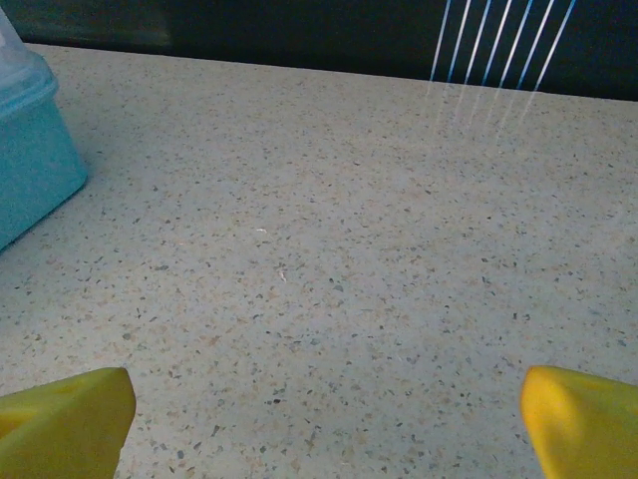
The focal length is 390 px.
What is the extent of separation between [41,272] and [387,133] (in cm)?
26.3

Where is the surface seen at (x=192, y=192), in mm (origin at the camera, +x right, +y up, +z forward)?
(-88, 35, 268)

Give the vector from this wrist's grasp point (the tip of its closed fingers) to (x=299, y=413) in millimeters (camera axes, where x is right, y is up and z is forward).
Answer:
(-10, -39, 76)

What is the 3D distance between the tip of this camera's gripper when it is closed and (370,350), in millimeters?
101

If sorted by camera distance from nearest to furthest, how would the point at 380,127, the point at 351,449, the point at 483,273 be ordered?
the point at 351,449
the point at 483,273
the point at 380,127

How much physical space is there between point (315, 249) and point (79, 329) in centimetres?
13.1

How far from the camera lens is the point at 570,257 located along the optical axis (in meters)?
0.24

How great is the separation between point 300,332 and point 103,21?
0.45m

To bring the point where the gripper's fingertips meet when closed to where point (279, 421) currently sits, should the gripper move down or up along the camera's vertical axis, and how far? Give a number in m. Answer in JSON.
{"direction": "down", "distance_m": 0.042}

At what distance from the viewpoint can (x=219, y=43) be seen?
0.43 metres

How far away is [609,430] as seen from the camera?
66mm

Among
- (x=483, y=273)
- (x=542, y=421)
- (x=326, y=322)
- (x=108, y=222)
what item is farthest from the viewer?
(x=108, y=222)

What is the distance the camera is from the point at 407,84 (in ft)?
1.29

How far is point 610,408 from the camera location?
68 millimetres

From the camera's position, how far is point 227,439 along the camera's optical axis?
6.33 inches

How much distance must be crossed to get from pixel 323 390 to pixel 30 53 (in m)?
0.24

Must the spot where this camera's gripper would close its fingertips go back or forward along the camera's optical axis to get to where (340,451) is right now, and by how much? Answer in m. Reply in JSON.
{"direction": "forward", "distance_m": 0.066}

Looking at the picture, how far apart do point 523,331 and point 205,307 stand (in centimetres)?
16.5

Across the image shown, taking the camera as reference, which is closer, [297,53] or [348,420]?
[348,420]

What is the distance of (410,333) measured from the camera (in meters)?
0.20

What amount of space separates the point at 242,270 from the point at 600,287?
0.20m

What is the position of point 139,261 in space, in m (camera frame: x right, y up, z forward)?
(-0.105, -0.011, 0.225)

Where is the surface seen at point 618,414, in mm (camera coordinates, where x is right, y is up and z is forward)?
(51, -29, 66)

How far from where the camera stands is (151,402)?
17.0cm

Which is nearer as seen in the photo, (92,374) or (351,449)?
(92,374)

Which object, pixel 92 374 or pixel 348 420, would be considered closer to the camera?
pixel 92 374

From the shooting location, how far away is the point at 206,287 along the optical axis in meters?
0.21
